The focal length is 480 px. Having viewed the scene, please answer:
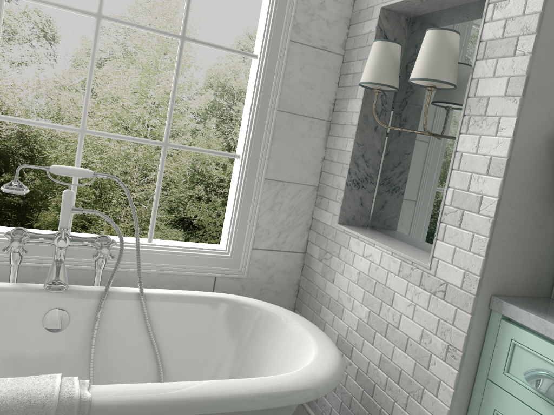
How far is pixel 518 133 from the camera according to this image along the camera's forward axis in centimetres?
155

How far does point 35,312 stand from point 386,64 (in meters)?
1.81

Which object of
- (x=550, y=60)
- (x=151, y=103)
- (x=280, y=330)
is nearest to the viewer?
(x=550, y=60)

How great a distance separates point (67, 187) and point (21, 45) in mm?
2001

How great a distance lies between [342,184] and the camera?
2450 mm

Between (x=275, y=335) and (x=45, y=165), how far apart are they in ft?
18.8

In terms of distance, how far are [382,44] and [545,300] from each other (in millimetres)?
1225

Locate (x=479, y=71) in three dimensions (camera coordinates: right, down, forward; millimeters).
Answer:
(722, -414, 1712)

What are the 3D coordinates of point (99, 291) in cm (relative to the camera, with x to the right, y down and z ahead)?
(-76, 44, 204)

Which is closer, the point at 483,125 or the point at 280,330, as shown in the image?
the point at 483,125

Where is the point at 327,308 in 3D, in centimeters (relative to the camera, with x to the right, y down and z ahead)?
(26, 61, 243)

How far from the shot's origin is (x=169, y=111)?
2331 mm

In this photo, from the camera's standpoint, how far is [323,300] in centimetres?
248

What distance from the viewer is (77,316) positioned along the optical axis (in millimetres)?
2002

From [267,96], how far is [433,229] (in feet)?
3.46

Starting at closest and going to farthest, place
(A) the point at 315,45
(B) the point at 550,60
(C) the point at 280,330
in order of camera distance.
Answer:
(B) the point at 550,60, (C) the point at 280,330, (A) the point at 315,45

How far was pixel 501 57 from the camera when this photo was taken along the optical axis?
5.36 feet

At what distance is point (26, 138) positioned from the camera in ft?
21.7

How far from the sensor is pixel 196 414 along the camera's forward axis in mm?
1377

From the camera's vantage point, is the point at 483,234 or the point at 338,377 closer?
the point at 483,234

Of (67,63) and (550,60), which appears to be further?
(67,63)

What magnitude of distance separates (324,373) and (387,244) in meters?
0.67

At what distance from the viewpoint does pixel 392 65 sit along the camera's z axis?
6.99ft
